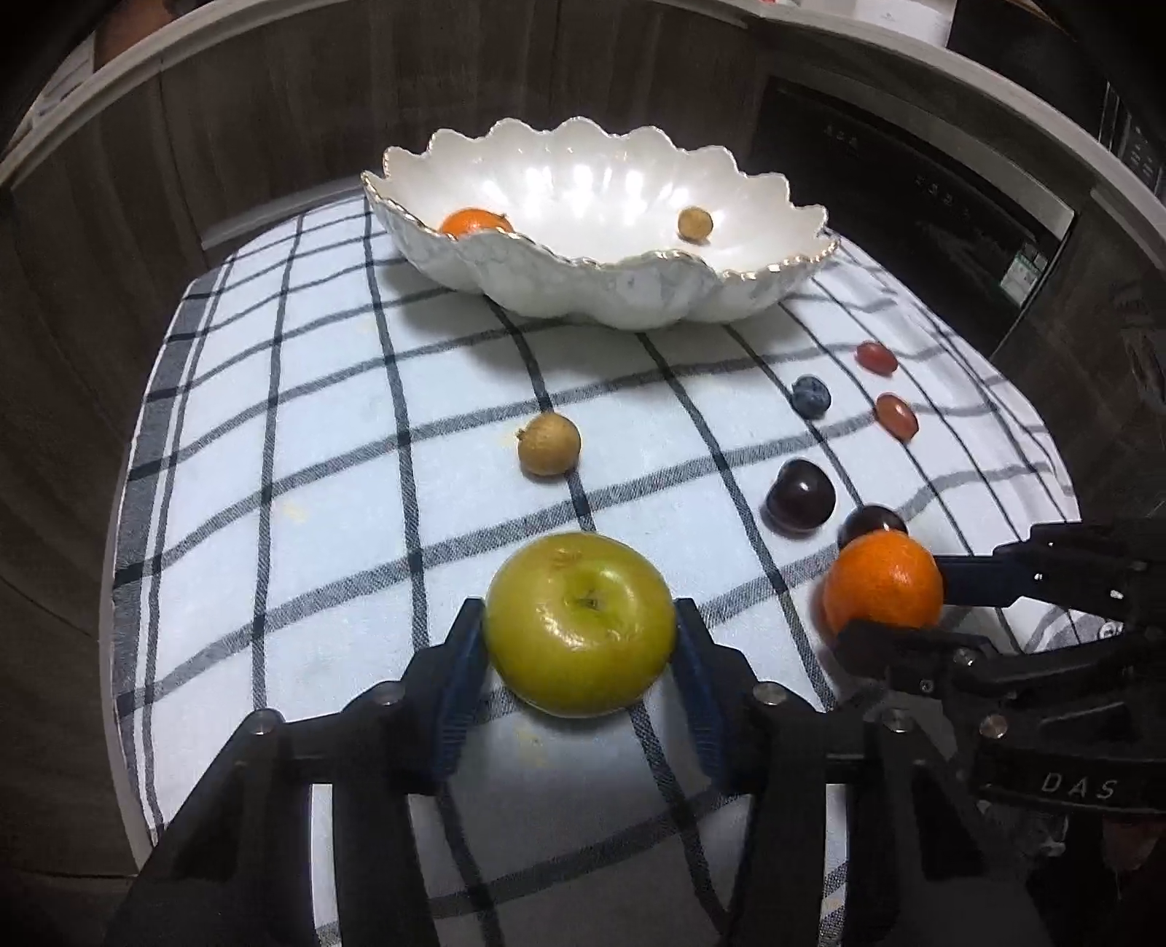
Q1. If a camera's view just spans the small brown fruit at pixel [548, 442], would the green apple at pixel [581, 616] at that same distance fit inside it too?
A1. no

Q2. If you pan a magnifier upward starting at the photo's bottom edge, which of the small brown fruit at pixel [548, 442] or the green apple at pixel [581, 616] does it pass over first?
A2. the green apple

